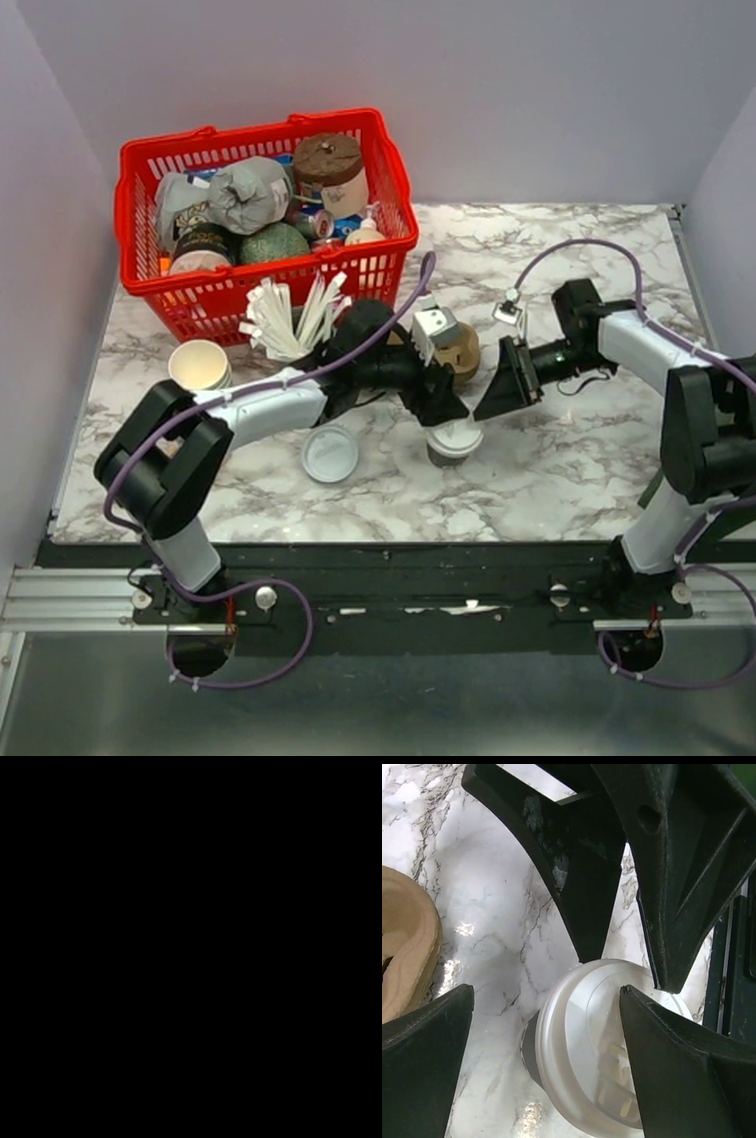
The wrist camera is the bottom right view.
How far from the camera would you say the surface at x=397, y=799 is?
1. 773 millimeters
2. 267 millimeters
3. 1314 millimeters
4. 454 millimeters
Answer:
2. 267 millimeters
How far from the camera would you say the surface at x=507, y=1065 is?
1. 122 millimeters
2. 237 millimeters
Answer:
2. 237 millimeters
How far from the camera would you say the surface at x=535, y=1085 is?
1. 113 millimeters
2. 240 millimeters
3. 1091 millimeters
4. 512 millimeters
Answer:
2. 240 millimeters
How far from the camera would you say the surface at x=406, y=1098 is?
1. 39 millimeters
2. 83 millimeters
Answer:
2. 83 millimeters
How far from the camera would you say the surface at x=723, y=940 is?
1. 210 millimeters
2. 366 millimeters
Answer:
2. 366 millimeters
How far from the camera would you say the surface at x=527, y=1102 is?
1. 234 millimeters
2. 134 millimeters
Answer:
1. 234 millimeters
